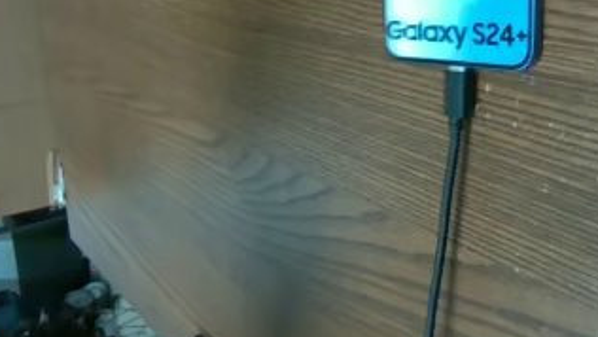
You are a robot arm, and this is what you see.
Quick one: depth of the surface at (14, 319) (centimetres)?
328cm
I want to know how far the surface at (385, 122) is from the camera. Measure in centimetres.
31cm
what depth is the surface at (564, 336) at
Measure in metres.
0.25m
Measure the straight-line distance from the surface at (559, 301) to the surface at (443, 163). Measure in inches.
3in
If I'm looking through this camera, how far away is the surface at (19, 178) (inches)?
33in
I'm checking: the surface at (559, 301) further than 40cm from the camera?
Nope
